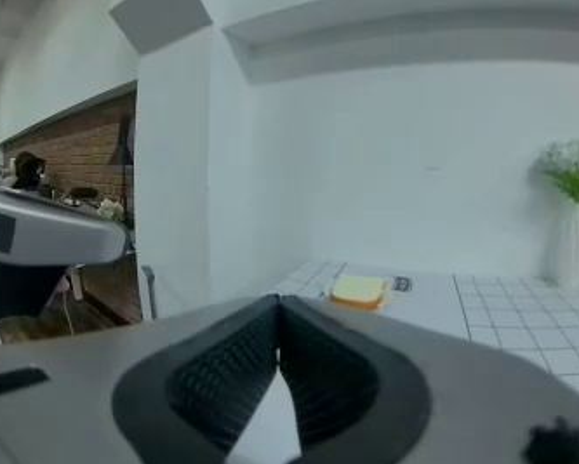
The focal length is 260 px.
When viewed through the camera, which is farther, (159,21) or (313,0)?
(159,21)

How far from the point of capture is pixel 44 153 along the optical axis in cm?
175.6

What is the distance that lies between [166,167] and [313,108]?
50.4cm

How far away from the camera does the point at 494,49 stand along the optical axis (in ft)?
1.517

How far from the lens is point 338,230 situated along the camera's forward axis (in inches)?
30.48

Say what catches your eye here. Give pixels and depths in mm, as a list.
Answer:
- bread (357, 291): 603 mm

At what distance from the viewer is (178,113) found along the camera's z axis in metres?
0.706

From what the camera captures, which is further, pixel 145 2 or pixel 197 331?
pixel 145 2

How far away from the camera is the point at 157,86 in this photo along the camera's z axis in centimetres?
72.8

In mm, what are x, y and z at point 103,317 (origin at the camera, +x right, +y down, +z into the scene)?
(-1224, 630, 1573)

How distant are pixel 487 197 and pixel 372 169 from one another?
311 mm

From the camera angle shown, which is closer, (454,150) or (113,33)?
(454,150)

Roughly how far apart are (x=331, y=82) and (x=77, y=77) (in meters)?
1.520

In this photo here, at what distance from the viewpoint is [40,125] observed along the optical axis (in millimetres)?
1623

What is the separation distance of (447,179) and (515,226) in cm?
22.0

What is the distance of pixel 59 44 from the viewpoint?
3.896 feet

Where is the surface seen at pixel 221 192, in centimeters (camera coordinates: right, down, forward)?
(-20.1, -11.4, 75.5)

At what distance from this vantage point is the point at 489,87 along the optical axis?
50.1cm
